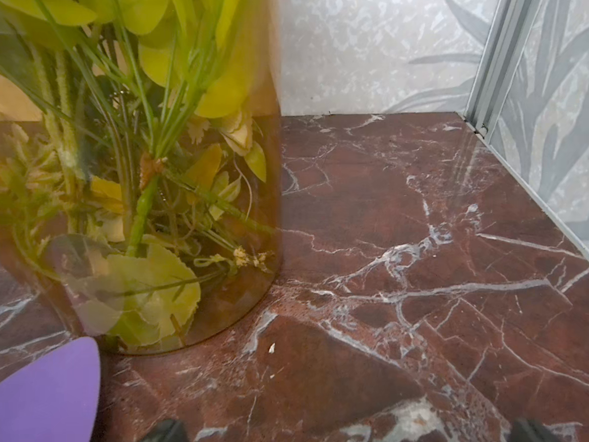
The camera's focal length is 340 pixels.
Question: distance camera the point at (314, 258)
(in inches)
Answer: about 9.8 inches

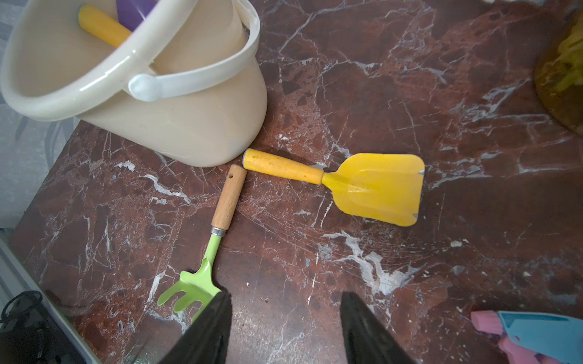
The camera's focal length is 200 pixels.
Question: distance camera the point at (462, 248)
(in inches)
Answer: about 7.7 inches

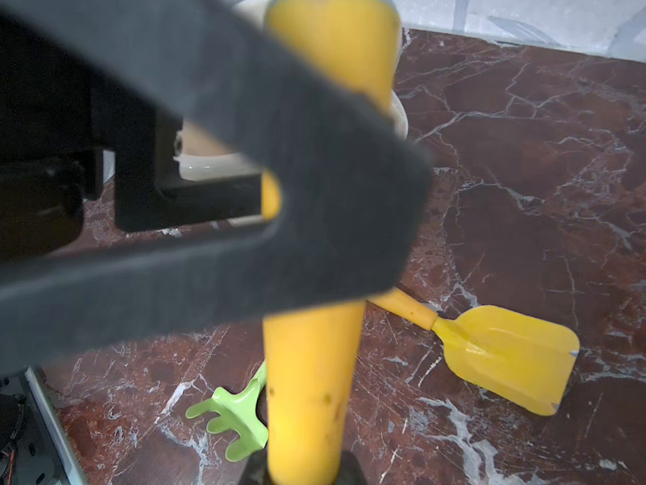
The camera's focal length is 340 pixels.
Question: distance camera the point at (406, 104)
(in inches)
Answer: about 19.2 inches

